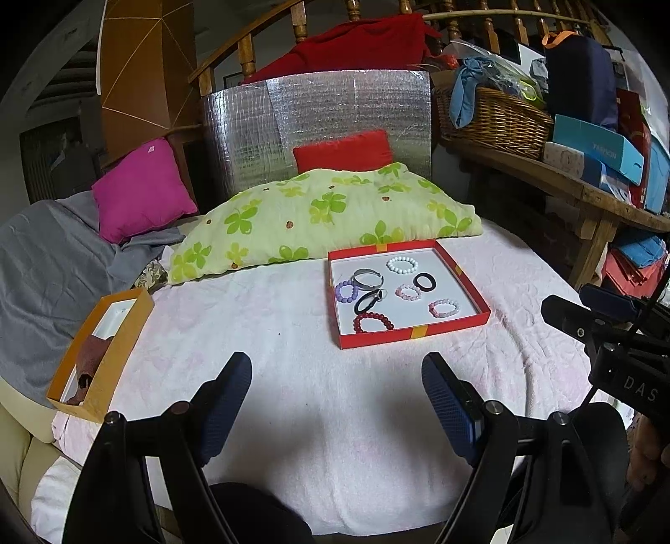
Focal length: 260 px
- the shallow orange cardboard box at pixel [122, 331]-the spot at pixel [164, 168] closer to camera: the shallow orange cardboard box at pixel [122, 331]
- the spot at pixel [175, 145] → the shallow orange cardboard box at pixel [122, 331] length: 756 millimeters
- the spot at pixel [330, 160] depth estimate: 986 millimeters
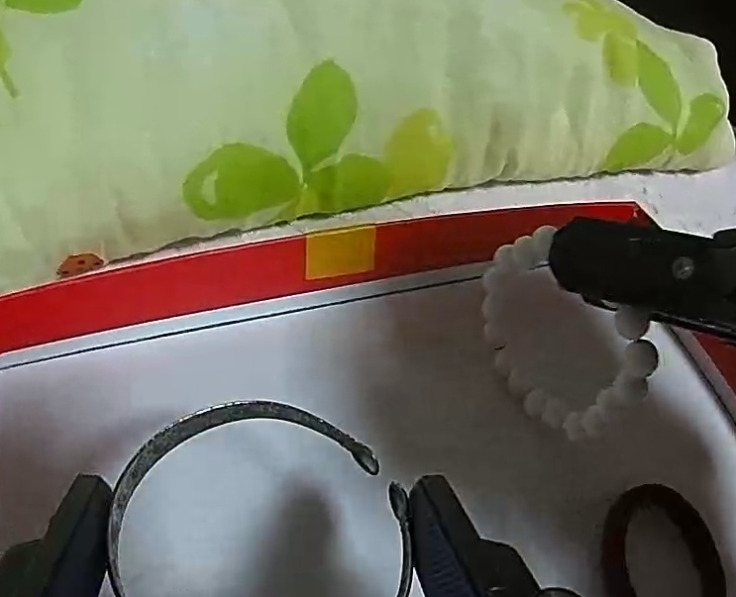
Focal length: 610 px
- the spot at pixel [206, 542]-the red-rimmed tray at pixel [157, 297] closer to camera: the spot at pixel [206, 542]
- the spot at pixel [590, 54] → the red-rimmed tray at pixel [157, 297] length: 240 millimeters
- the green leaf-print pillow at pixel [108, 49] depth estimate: 192 millimeters
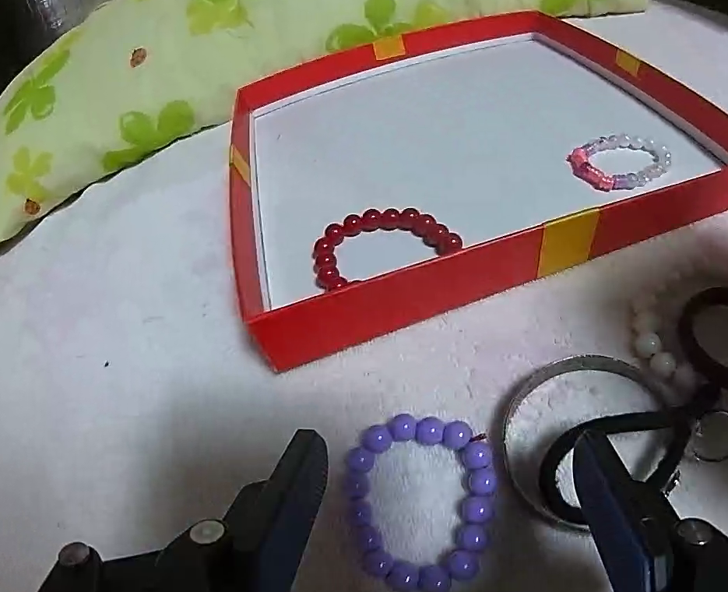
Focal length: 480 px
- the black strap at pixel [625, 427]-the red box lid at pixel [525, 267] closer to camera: the black strap
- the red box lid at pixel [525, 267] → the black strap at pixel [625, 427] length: 73 millimeters
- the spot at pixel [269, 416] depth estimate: 182 millimeters
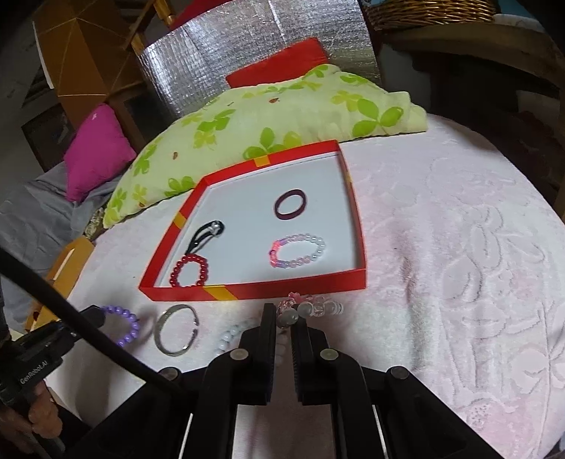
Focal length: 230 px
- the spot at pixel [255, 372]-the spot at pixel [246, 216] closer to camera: the spot at pixel [255, 372]
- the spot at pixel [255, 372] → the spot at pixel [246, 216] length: 262 millimeters
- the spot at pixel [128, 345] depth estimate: 223 millimeters
